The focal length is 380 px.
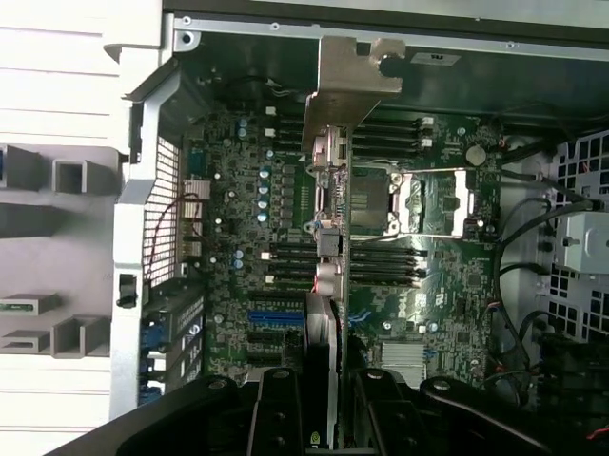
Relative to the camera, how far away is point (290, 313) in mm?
362

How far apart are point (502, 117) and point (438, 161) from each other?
0.079 meters

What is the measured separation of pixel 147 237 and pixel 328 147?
6.36 inches

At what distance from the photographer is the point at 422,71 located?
274 mm

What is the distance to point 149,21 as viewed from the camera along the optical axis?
0.678 ft

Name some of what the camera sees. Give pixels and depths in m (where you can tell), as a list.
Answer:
- CPU socket (428, 205): 0.368 m
- silver bracket (346, 81): 0.110 m
- gpu (329, 218)

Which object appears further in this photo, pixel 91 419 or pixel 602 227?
pixel 91 419

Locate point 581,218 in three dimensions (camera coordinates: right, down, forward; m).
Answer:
(0.219, -0.011, 0.292)

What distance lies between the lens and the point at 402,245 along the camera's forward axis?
1.202 feet

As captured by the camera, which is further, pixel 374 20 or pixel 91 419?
pixel 91 419

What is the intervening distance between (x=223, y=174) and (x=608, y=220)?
329mm

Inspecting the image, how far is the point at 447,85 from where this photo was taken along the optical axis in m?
0.298

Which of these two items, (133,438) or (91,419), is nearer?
(133,438)

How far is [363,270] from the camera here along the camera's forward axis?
364 mm

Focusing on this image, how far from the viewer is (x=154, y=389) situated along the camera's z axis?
247 mm

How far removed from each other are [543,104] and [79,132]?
0.438 metres

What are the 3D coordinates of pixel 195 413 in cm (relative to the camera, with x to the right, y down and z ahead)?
(-2.6, 4.3, 8.8)

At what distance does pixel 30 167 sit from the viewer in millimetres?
353
